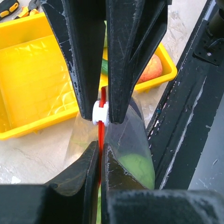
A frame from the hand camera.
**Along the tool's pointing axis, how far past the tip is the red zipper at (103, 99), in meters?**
approx. 0.009 m

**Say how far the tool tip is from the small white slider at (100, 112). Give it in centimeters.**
approx. 3.5 cm

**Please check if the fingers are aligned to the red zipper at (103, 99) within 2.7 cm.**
no

